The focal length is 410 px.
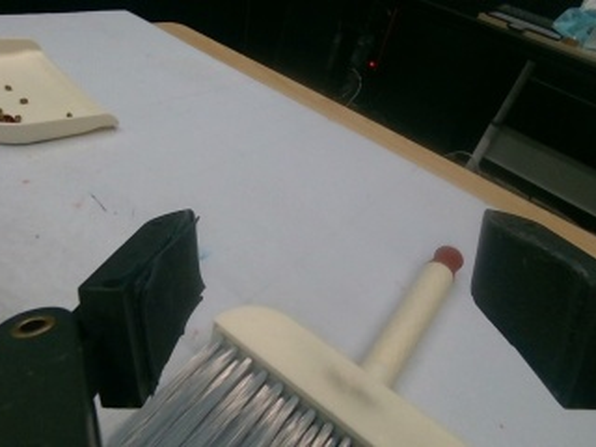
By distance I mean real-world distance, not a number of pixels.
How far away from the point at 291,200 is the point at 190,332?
0.151 m

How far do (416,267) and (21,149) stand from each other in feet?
1.035

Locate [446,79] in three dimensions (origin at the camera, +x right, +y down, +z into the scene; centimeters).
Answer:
(61.1, -59.5, 165.3)

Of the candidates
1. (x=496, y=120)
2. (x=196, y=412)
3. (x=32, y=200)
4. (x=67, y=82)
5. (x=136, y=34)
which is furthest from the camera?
(x=496, y=120)

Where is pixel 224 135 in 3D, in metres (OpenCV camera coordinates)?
(-0.072, -0.087, 0.399)

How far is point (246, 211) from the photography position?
31.5 centimetres

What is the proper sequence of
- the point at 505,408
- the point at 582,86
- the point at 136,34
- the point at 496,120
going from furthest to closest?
the point at 496,120 > the point at 582,86 > the point at 136,34 > the point at 505,408

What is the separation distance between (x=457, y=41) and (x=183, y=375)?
5.708ft

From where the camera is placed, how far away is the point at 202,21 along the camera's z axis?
1471mm

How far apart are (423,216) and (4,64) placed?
17.43 inches

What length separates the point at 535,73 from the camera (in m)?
1.375

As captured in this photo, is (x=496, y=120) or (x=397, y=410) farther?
(x=496, y=120)

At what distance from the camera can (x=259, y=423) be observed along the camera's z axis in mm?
178

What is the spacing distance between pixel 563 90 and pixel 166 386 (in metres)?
1.605

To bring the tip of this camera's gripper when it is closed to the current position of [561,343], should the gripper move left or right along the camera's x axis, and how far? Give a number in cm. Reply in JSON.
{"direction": "right", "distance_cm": 3.7}

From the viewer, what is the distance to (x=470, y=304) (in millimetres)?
290

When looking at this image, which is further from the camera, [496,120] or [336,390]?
[496,120]

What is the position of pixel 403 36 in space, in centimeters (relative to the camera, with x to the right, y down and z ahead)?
(47.2, -83.8, 179.6)

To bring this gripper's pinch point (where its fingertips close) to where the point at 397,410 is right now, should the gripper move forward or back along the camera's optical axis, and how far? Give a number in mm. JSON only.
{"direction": "forward", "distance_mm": 74}

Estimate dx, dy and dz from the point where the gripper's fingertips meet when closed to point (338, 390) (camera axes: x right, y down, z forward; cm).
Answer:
(0.8, 7.2, 7.7)

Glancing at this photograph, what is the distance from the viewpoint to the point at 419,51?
173.8 cm

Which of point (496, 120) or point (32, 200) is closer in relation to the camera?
point (32, 200)

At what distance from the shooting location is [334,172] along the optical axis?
389 millimetres

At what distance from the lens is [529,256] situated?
0.261 feet

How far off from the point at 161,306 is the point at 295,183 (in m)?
0.288

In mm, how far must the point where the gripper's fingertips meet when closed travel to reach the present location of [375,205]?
256

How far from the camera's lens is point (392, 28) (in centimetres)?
183.0
